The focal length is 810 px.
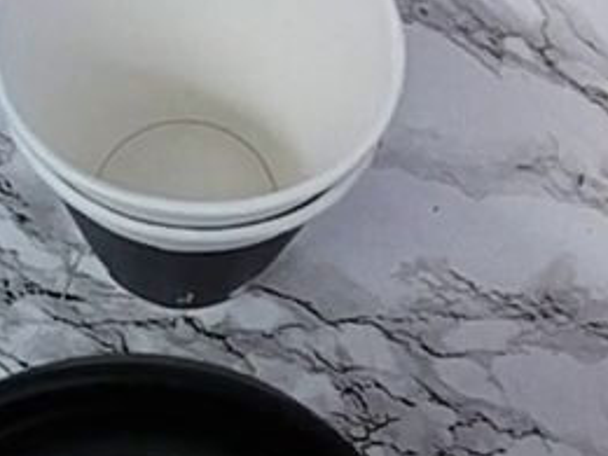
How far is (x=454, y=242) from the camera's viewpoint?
29.8 cm

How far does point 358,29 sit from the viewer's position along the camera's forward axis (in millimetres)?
183

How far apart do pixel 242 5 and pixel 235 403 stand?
0.133 metres

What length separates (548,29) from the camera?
341 mm

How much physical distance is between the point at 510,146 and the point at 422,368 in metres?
0.098

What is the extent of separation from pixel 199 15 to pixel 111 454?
14.7cm

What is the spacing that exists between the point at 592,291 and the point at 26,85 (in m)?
0.226

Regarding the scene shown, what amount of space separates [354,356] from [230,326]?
44mm

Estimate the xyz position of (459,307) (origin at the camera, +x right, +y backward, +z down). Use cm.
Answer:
(5.7, -28.9, 2.8)

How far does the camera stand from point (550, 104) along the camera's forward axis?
0.327 meters

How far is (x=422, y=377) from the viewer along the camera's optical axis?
27.8 centimetres

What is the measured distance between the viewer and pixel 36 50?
0.564 feet

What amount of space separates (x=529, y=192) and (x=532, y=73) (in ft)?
0.180

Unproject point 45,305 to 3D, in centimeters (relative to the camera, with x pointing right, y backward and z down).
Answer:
(-8.8, -26.4, 2.6)

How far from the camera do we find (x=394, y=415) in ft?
0.891

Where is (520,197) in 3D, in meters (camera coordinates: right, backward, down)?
(0.085, -0.309, -0.012)

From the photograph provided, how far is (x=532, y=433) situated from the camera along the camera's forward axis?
278 millimetres

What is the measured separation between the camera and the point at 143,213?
157 mm
